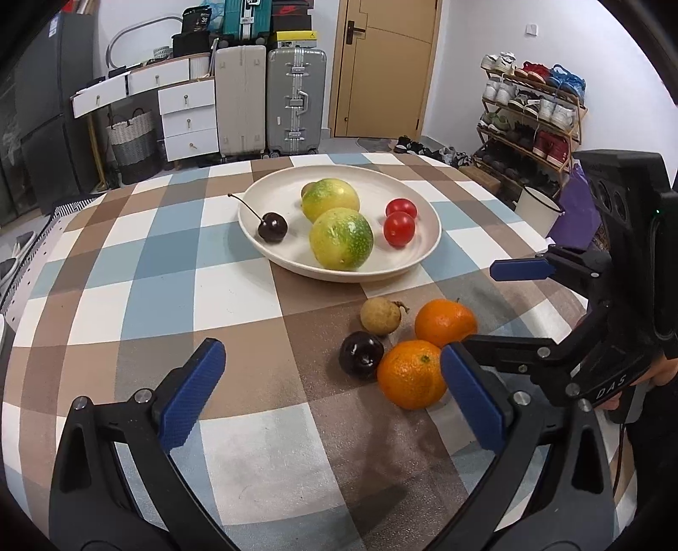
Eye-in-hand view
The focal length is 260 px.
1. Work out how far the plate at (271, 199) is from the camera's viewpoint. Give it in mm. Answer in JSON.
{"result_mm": 318}
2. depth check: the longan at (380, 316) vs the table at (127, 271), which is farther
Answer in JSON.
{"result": "table"}
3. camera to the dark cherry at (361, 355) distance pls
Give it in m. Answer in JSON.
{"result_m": 0.159}
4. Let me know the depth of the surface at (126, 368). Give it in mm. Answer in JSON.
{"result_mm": 147}
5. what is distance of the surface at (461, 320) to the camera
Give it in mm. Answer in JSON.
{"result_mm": 164}
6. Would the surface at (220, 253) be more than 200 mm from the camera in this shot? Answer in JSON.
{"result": true}
